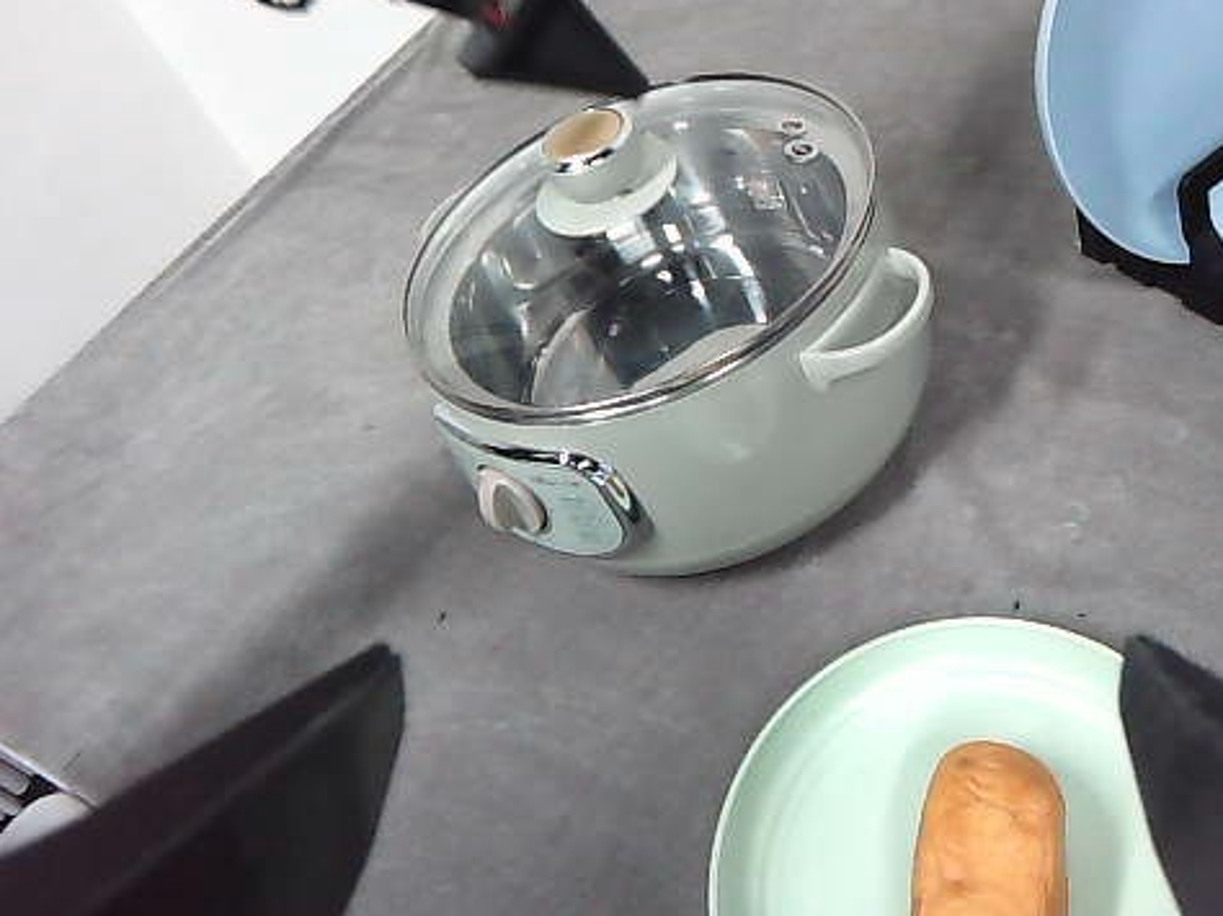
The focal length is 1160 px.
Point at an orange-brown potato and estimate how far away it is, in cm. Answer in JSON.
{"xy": [989, 865], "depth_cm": 40.2}
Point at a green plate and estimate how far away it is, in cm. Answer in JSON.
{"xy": [819, 826], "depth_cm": 46.9}
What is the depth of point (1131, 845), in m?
0.432
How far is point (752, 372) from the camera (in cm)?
48.3
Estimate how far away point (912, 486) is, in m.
0.581
